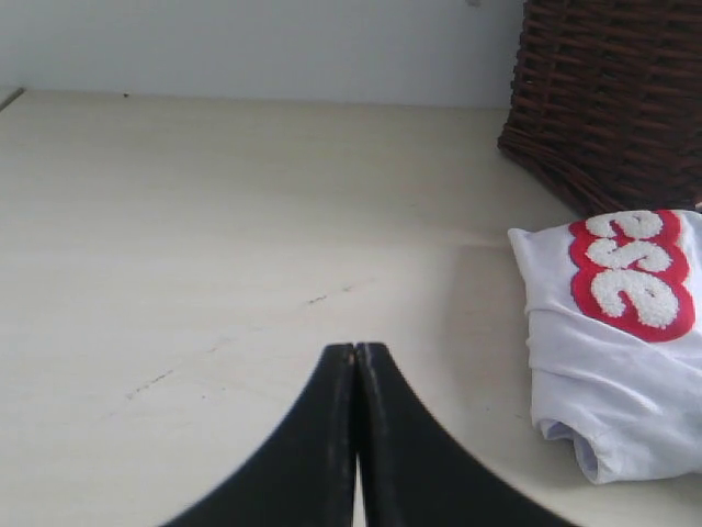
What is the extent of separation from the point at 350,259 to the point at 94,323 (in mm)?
185

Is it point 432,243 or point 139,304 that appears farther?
point 432,243

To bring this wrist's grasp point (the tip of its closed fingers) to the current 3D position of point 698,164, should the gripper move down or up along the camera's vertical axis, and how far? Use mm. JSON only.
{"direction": "up", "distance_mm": 84}

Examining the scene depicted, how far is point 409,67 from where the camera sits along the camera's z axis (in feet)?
2.11

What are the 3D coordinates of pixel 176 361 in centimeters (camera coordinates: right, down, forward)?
(-10.7, 7.5, 33.5)

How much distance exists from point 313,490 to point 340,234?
387 millimetres

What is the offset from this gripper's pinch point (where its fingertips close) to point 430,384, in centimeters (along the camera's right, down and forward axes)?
(4.8, 5.6, 21.0)

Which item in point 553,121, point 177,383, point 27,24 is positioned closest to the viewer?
point 177,383

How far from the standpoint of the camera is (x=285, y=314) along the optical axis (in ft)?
1.22

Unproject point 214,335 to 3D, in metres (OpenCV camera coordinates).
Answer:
(-0.088, 0.063, 0.354)

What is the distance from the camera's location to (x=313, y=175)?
1.731 ft

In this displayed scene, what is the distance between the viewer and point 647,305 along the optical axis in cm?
31.1

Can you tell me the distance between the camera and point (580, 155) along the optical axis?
0.48 meters

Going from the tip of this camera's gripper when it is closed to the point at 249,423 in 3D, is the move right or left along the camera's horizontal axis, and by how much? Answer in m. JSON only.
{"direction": "left", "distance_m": 0.057}

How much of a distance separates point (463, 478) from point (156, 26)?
0.65 metres

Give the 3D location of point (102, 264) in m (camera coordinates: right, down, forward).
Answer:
(-0.184, 0.018, 0.406)

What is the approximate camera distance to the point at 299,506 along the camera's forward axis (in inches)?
2.42

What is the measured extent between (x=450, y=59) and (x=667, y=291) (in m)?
0.41

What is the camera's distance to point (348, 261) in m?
0.42

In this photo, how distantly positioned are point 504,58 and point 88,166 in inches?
18.46

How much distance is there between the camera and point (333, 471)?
0.07m

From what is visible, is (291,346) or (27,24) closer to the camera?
(291,346)

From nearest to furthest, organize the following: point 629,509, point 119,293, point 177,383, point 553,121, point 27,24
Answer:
point 629,509 < point 177,383 < point 119,293 < point 553,121 < point 27,24

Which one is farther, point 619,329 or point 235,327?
point 235,327

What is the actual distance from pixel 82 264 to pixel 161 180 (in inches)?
5.02

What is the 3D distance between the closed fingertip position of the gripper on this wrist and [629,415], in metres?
0.21

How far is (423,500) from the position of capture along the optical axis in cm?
6.3
